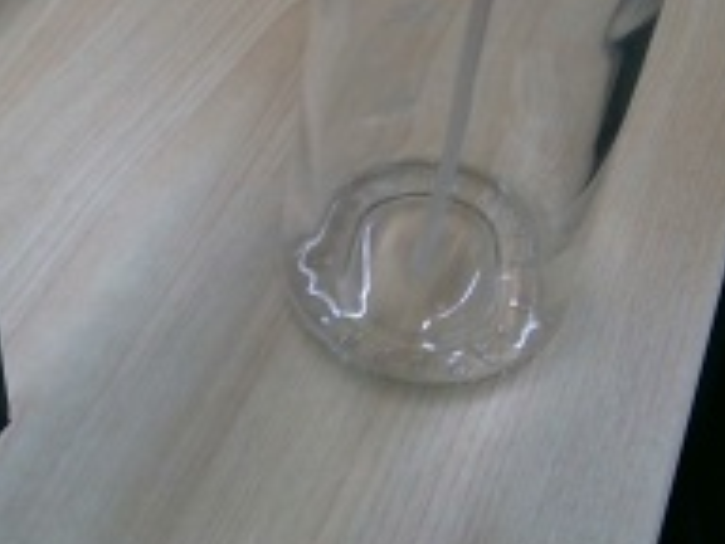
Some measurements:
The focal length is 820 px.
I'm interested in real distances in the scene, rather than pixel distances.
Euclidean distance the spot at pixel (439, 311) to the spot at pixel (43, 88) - 12.2 centimetres
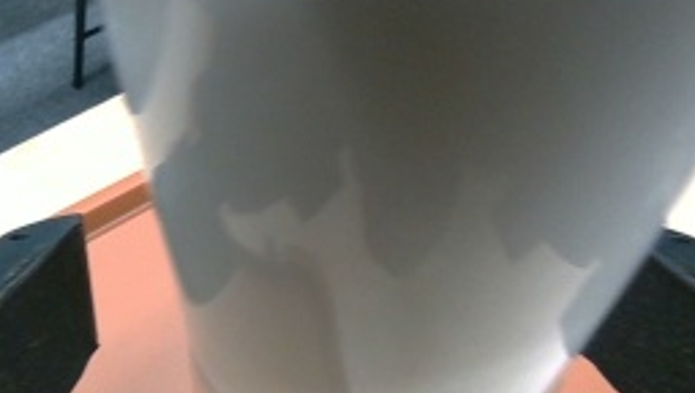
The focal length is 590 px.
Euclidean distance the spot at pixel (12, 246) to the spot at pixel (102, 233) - 12.1 centimetres
